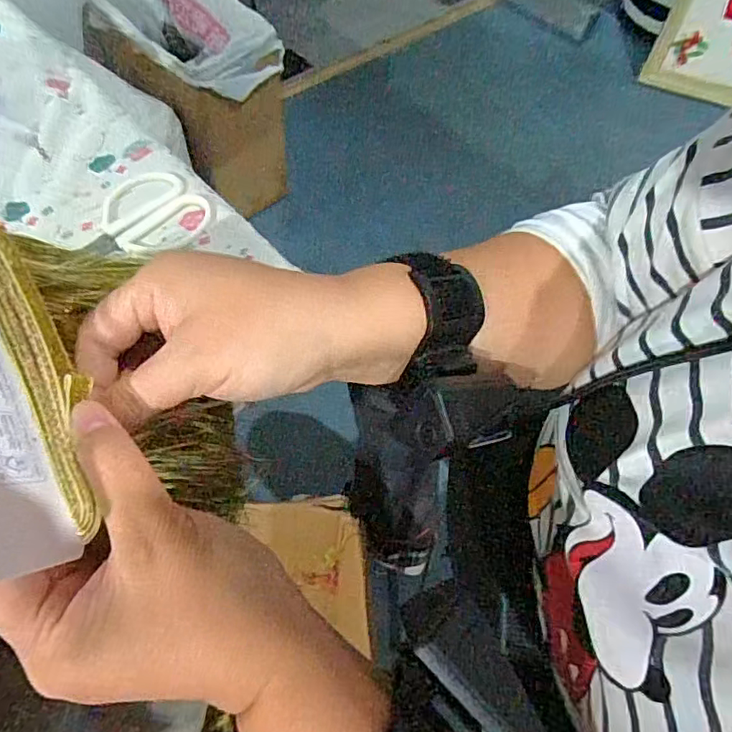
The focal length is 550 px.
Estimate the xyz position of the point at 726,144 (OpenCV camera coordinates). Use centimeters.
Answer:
(15.3, -9.5, 24.7)

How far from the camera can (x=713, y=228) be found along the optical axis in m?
0.246

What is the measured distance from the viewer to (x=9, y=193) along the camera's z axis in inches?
16.31

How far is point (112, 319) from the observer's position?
0.746 ft

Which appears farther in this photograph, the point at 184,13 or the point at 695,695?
the point at 184,13

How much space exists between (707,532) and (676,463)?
0.100 ft

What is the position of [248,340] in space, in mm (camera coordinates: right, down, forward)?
(-47, -10, 216)

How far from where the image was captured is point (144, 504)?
190 mm

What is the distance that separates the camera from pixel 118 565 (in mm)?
184

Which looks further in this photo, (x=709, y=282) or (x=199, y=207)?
(x=199, y=207)

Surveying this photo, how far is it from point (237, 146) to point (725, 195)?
118.0 centimetres

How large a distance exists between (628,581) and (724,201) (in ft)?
0.570

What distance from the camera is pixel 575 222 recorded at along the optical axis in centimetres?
32.5

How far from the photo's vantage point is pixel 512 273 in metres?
0.301

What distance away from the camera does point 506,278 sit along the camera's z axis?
30.0 centimetres

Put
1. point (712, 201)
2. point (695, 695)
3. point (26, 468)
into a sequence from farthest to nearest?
point (712, 201), point (695, 695), point (26, 468)

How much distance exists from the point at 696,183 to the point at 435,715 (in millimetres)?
249

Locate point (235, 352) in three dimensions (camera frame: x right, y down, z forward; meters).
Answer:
(-0.053, -0.006, 0.216)

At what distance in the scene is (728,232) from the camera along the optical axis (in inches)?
9.46

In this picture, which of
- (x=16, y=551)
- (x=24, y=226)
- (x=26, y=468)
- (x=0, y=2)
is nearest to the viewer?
(x=16, y=551)

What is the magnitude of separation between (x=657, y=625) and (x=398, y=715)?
0.123m

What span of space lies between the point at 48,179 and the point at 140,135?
0.269 feet

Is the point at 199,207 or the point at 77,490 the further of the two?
the point at 199,207
